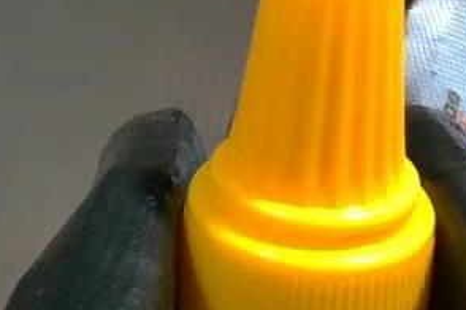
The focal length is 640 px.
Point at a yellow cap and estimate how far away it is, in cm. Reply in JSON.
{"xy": [311, 206], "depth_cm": 6.5}
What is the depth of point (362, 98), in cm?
6.3
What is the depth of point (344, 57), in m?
0.062
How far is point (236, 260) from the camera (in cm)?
6.5
